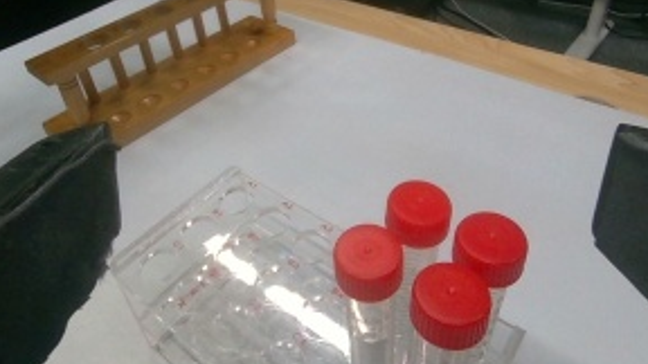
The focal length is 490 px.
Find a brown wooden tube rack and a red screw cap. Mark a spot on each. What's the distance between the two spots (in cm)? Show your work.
Brown wooden tube rack: pixel (149, 97), depth ≈ 42.4 cm
Red screw cap: pixel (367, 252), depth ≈ 14.4 cm
Offset in the image plane ≈ 16.3 cm
Depth offset = 42.4 - 14.4 = 28.0 cm
Distance = √(offset in the image plane² + depth offset²) = √(16.3² + 28.0²) = 32.4 cm
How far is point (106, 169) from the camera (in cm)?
8.2
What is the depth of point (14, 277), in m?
0.061
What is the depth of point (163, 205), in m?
0.340
